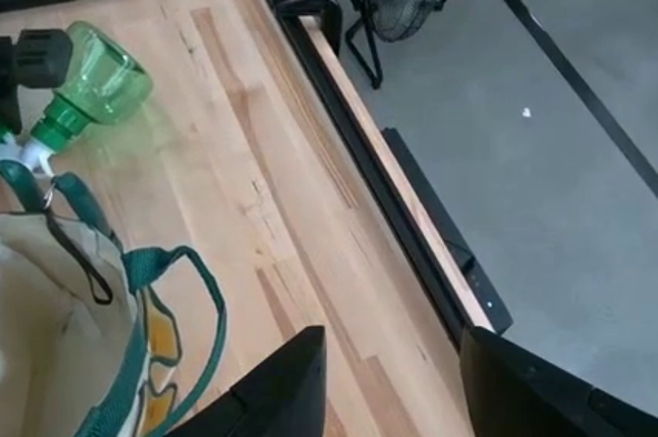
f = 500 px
(1) In the direction the gripper is pointing, how far off is the bag at (x=42, y=357)? No need to be exact. Spell it out.
Solution: Two hundred forty-four millimetres.
(2) The bag at (x=42, y=357): left or right of the hand?
Solution: Left.
(3) Vertically, in the gripper's view, how far is the bag at (x=42, y=357) from the jaws' center line? No need to be exact. Spell it out.
Solution: One hundred fifty-five millimetres down.
